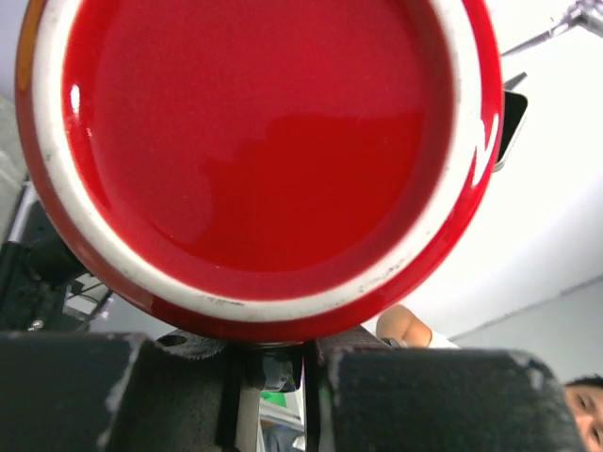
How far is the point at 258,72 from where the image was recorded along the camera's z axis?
77 mm

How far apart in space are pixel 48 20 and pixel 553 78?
1.115m

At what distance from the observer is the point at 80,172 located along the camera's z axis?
0.073 m

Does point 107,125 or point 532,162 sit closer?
point 107,125

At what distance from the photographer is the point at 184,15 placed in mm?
77

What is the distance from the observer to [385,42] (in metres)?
0.077

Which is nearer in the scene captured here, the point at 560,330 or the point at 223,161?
the point at 223,161

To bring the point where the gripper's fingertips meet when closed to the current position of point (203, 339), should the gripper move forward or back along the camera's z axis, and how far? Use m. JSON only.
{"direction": "back", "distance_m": 0.072}

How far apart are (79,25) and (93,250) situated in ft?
0.148

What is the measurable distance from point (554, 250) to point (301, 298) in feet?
5.975

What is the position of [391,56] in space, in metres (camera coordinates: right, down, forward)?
(0.019, -0.036, 0.077)

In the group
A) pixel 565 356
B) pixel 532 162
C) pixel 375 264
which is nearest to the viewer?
pixel 375 264

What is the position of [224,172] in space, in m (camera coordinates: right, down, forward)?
(-0.016, -0.012, 0.077)

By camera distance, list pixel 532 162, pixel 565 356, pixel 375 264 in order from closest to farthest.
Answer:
1. pixel 375 264
2. pixel 532 162
3. pixel 565 356

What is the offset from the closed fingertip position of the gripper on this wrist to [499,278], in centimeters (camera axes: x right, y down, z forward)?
(88.5, 20.2, 146.3)

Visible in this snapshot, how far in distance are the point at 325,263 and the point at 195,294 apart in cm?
2.7

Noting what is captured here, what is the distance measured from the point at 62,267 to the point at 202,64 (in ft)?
1.502

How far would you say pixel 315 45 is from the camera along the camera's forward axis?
0.077 m

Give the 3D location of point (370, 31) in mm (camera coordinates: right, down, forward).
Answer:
(15, -41, 77)

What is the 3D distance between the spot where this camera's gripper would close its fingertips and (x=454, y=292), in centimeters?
165.4

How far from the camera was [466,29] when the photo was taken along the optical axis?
0.072 metres

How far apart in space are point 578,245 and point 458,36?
6.160 ft

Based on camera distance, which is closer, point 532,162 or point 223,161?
point 223,161

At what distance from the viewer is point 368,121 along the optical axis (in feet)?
0.252

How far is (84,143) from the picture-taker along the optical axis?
7.6 centimetres

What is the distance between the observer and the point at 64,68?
73 mm

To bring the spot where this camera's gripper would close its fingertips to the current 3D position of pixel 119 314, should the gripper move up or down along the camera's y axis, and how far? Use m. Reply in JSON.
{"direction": "down", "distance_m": 0.112}
